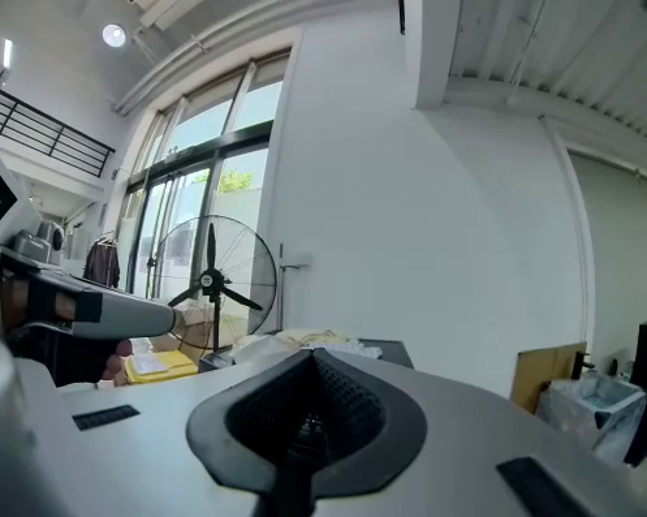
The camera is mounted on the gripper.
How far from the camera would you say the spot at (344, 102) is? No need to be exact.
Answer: Approximately 127cm.
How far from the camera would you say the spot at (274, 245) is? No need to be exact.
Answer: Approximately 127cm.
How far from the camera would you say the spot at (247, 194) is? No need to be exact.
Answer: Approximately 171cm.
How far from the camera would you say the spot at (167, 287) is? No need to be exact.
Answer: Approximately 191cm.
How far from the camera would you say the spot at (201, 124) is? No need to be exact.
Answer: Approximately 214cm.
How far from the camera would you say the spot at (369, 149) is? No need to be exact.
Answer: Approximately 118cm.
